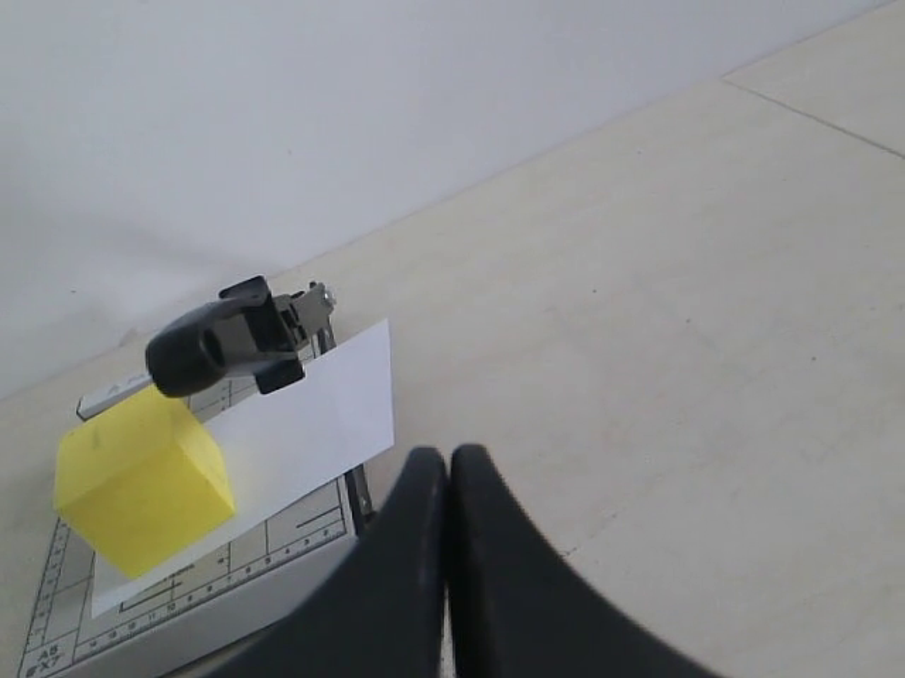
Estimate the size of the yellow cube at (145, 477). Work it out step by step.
True size ~ 8.3 cm
Endpoints: (69, 526), (211, 436)
Size in pixels = sqrt((211 - 69)**2 + (526 - 436)**2) = 168 px
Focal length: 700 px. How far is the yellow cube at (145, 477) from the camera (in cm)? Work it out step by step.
Distance from the camera = focal length * true size / size in pixels = 700 * 8.3 / 168 = 34.6 cm
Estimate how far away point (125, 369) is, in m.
0.60
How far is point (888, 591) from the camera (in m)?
0.26
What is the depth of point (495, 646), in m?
0.06
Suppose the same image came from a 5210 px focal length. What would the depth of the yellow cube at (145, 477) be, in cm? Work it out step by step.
Distance from the camera = focal length * true size / size in pixels = 5210 * 8.3 / 168 = 257.4 cm
